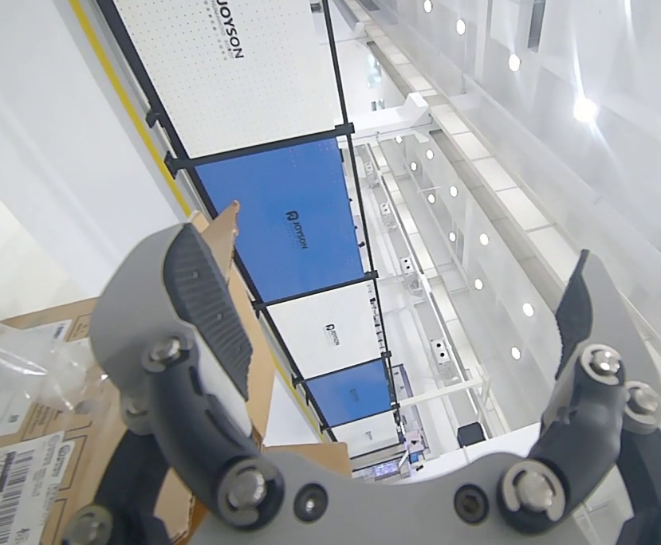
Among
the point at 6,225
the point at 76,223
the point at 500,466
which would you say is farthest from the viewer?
the point at 76,223

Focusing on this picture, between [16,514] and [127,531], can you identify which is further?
[16,514]

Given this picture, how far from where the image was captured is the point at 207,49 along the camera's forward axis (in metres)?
2.08

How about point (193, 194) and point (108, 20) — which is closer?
point (108, 20)

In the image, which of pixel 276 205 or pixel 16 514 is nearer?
pixel 16 514

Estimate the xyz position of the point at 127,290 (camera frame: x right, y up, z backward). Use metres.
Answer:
(-0.047, -0.004, -0.096)

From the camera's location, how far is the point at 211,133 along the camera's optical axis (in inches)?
96.51

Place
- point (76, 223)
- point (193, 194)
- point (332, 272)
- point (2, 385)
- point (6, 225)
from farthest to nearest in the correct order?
point (332, 272) → point (193, 194) → point (76, 223) → point (6, 225) → point (2, 385)

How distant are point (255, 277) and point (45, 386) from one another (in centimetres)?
314.6

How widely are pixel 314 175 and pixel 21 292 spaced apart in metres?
2.45

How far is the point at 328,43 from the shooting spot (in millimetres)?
2111

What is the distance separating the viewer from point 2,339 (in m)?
0.32

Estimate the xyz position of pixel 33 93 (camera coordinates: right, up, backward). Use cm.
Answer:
(-109.0, 65.4, -145.0)

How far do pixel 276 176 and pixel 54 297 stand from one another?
237.7 centimetres

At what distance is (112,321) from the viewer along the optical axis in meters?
0.09

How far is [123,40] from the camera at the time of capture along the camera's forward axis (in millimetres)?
2009

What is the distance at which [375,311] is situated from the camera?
3909 mm

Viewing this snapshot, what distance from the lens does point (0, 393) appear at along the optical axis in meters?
0.28

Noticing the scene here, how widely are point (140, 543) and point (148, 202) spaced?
231.4cm

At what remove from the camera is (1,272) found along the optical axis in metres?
0.41

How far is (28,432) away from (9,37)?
1.73 m

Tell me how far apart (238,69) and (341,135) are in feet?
2.48

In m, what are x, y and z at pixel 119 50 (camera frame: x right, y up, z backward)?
(-1.152, 1.200, -2.086)
